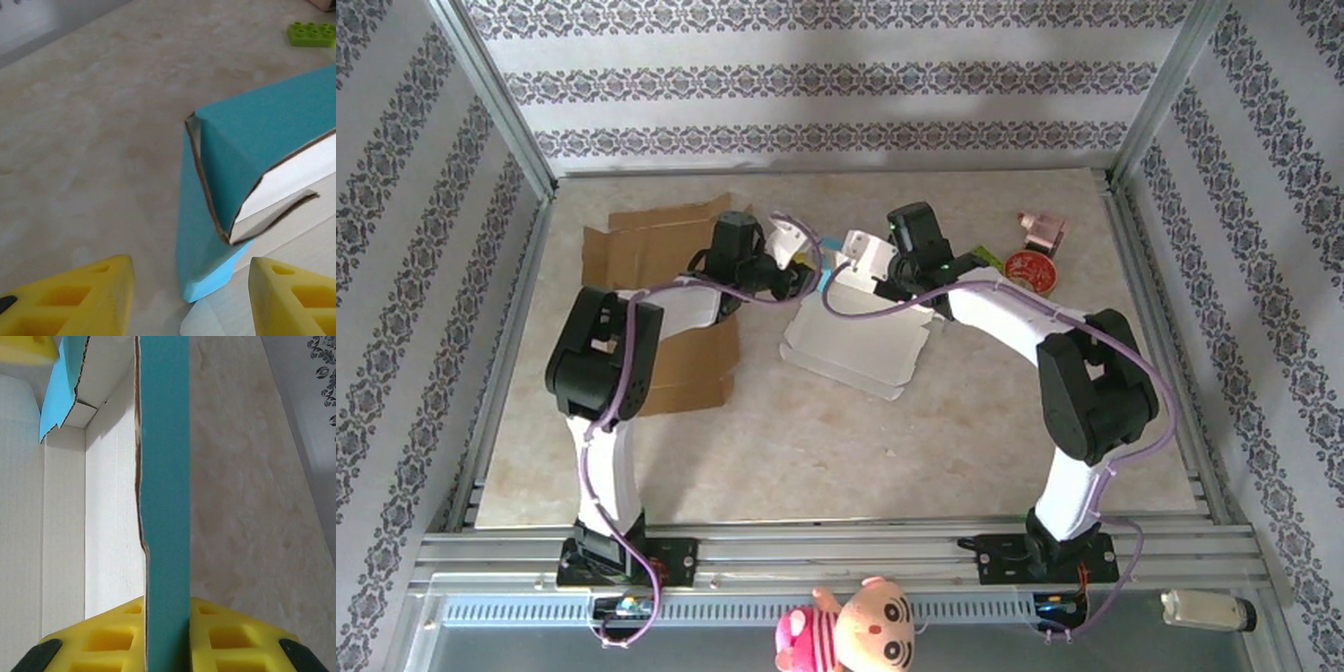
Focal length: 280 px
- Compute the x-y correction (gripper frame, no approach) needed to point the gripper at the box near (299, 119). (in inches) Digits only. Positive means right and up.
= [1.0, 2.2]
